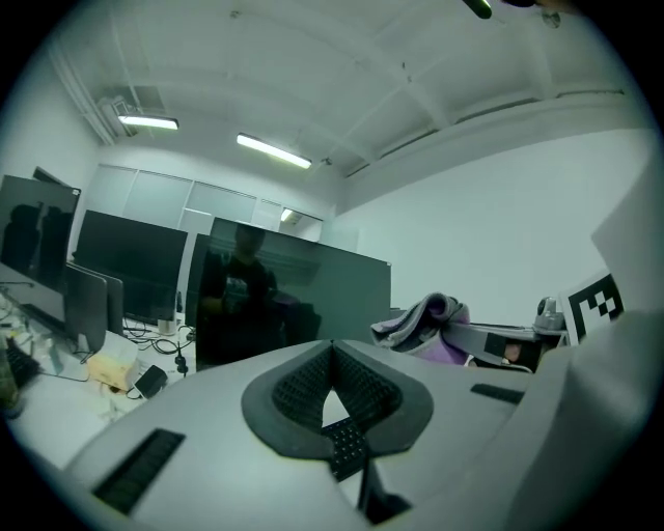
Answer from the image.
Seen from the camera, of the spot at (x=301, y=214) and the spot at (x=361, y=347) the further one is the spot at (x=301, y=214).
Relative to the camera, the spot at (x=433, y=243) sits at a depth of 1.59 metres.
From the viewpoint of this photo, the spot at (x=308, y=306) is 0.41 metres away.
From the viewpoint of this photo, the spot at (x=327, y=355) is 0.10 metres away.
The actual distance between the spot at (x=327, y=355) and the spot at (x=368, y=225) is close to 2.63 metres.
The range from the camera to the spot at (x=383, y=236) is 2.24 metres.
